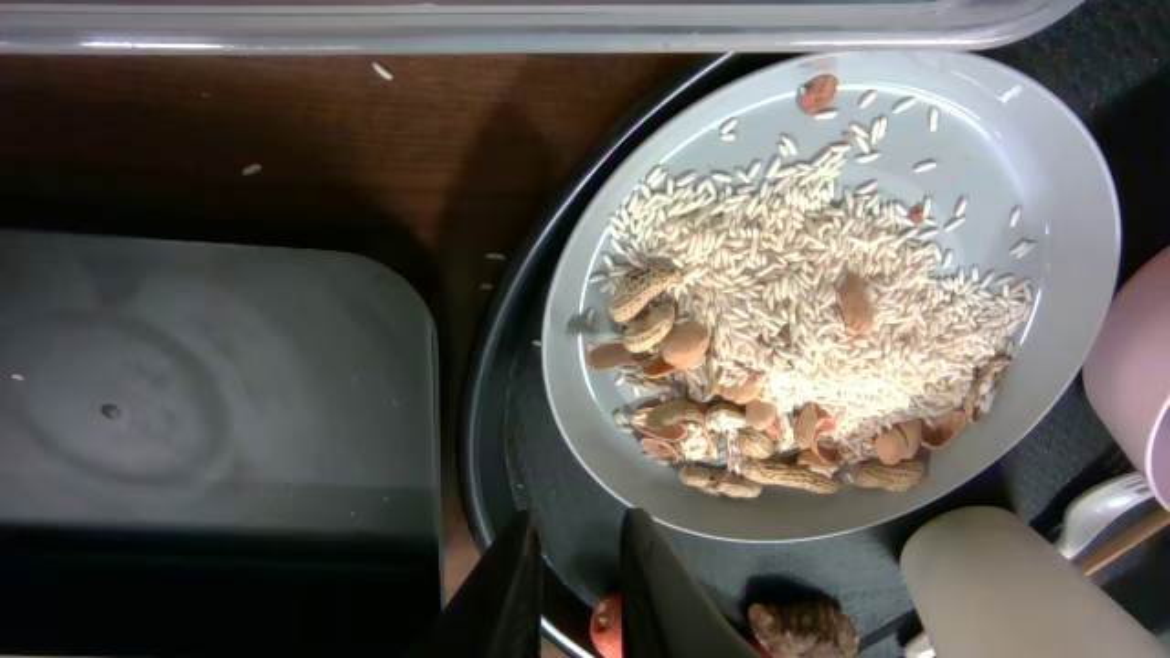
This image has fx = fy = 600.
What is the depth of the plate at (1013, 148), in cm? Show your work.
Physical span ≈ 18.3 cm
Edge pixels: (559, 427), (1101, 157)
Apparent span = sqrt((1101 - 559)^2 + (427 - 157)^2) = 606 px
Depth = focal length * physical span / apparent span = 600 * 18.3 / 606 = 18.1 cm
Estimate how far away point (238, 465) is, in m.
0.25
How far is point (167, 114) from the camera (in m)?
0.18
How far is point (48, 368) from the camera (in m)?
0.22
